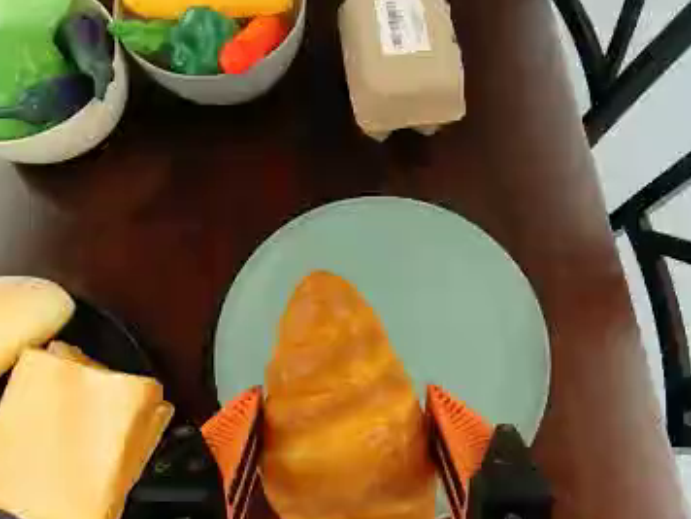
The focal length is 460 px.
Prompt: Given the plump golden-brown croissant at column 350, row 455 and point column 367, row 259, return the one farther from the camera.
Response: point column 367, row 259

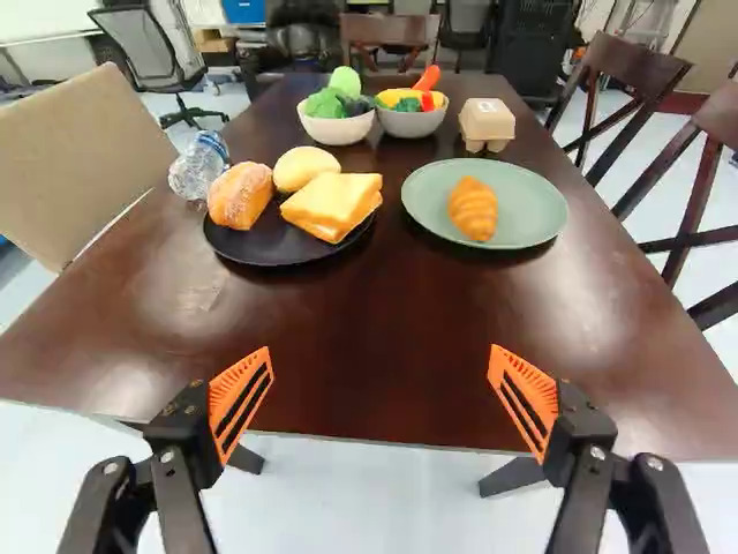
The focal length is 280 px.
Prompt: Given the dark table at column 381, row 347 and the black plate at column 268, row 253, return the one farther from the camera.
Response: the black plate

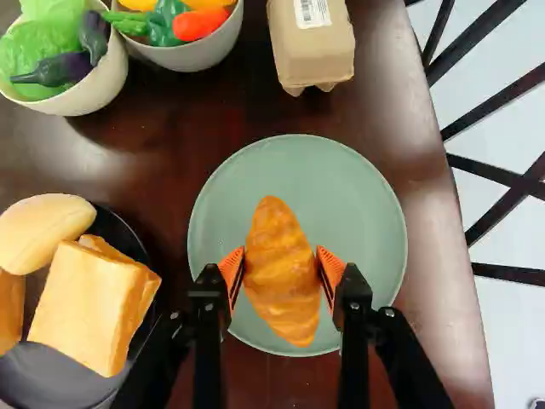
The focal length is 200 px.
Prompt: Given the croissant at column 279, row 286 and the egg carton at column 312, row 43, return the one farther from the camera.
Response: the egg carton

